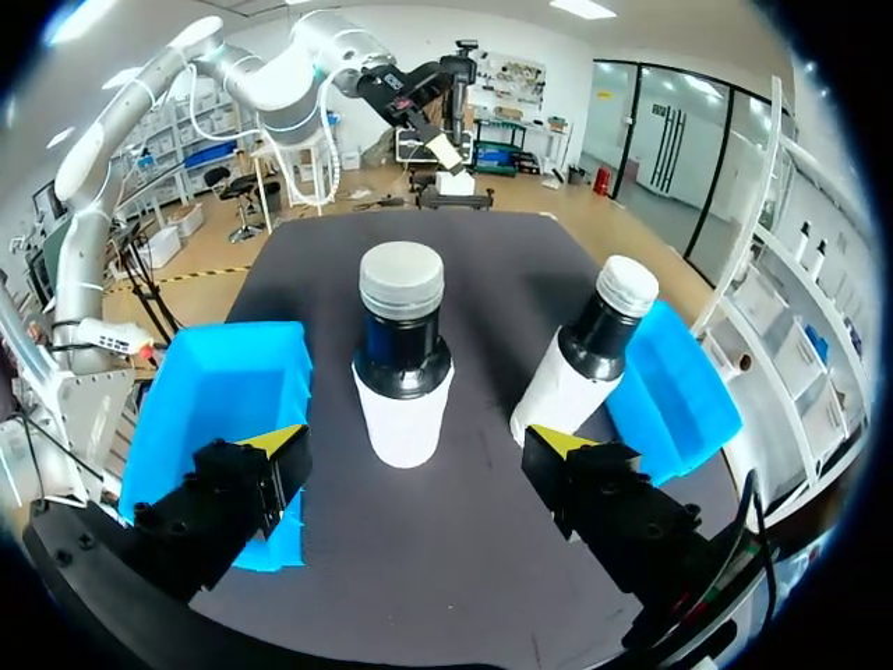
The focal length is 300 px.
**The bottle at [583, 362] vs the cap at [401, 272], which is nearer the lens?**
the cap

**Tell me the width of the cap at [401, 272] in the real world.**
approx. 0.038 m

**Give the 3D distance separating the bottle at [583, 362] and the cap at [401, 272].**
approx. 0.136 m

